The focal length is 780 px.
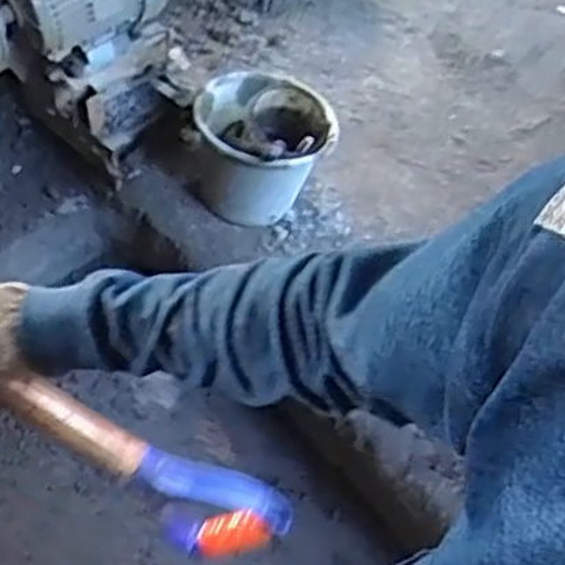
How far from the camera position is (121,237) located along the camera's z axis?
157.4 centimetres

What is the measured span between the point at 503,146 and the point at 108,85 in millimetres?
815

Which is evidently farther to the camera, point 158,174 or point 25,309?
point 158,174

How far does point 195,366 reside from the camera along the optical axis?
0.53m

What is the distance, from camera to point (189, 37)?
6.086ft

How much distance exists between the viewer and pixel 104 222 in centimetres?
155.0

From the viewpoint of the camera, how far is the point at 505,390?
0.868 feet

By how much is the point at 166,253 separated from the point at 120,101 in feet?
1.03

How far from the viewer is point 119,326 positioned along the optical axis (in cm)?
53.2

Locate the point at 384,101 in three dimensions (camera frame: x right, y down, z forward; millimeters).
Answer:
(211, -389, 1765)

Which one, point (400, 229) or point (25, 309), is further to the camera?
point (400, 229)

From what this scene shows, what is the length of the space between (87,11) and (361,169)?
618 mm

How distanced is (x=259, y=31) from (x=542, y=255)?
67.76 inches

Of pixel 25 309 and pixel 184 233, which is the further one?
pixel 184 233

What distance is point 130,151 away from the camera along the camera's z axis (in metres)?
1.48

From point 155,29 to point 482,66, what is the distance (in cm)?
77.5

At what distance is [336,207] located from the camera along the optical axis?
61.18 inches

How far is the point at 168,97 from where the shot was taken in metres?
1.55

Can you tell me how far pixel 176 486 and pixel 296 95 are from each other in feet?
3.05

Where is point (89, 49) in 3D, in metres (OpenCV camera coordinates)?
(-0.354, -0.422, 1.405)

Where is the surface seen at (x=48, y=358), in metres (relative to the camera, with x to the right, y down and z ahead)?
(-0.168, 0.054, 0.539)
